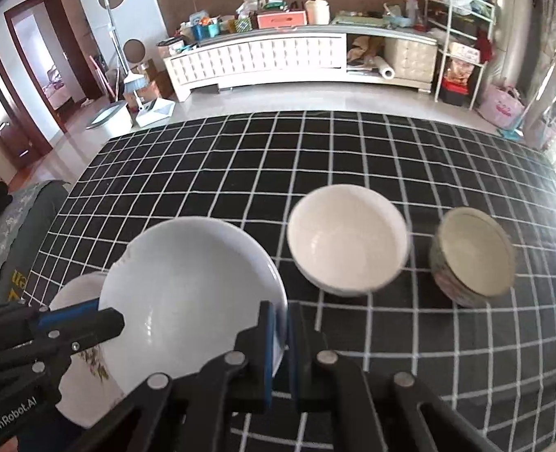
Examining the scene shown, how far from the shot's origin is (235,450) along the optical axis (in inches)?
6.32

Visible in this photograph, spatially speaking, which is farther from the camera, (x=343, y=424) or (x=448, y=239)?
(x=448, y=239)

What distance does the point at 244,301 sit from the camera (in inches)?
5.32

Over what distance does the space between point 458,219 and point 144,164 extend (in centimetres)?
50.8

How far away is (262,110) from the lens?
1307mm

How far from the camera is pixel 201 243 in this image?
142 millimetres

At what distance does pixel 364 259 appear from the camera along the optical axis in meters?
0.236

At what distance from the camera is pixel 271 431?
17.1 cm

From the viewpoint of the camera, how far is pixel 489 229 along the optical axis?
0.205 m

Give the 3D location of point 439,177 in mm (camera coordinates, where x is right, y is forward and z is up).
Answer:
(243, 317, 77)

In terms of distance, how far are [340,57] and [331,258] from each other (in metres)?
1.494

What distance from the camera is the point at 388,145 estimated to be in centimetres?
36.7

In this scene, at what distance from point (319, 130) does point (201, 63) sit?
1.413m

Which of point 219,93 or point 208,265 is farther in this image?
point 219,93

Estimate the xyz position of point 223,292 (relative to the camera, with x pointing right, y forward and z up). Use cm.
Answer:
(-3.3, 14.2, -3.9)

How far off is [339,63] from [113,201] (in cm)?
147.7

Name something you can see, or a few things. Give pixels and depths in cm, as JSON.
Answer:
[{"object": "long white cabinet", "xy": [262, 60], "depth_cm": 131.0}, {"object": "white bowl", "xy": [347, 240], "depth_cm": 25.4}, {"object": "checked tablecloth", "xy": [237, 179], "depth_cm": 35.9}, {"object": "patterned bowl", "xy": [474, 256], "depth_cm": 19.7}]

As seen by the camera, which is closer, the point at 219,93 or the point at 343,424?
the point at 343,424
